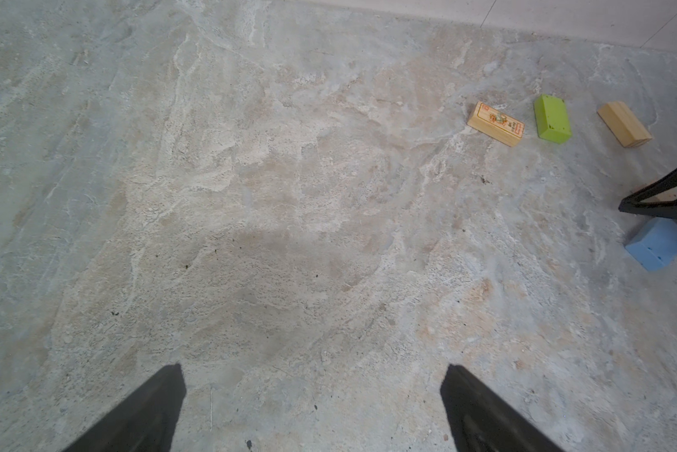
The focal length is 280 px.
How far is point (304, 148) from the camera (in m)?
0.30
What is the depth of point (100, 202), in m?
0.25
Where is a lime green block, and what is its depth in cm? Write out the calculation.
Pixel: (554, 126)
Edge pixels: (546, 94), (557, 143)
Apparent size = √((557 − 546)² + (143 − 94)²) = 50 px
Real size ≈ 6.5 cm
Distance from the camera = focal length × real size ÷ apparent size = 280 × 6.5 ÷ 50 = 36.4 cm
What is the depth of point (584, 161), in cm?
34.3
